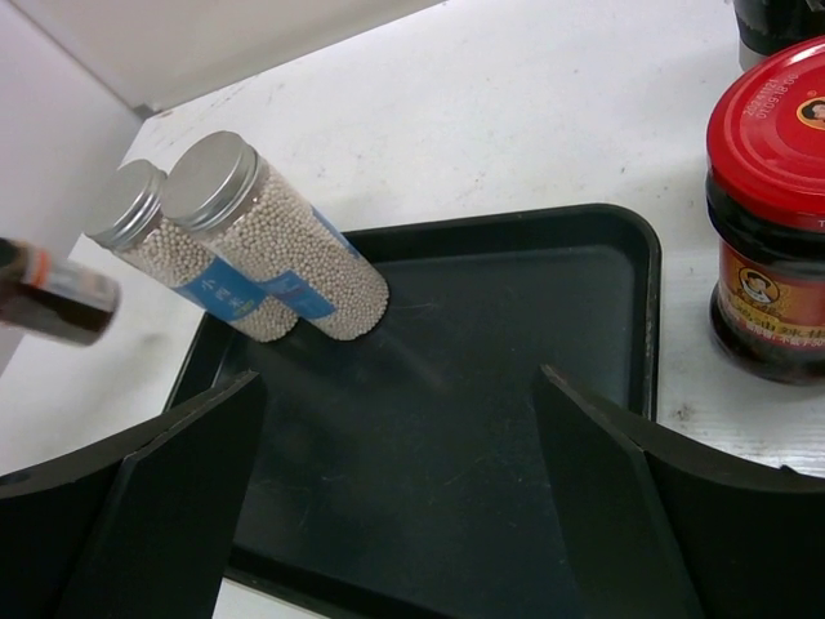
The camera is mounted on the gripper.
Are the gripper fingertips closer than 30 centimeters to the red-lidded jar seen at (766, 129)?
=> Yes.
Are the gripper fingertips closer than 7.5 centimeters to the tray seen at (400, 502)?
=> No.
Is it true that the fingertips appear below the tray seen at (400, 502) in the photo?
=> No.
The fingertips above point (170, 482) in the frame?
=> Yes.
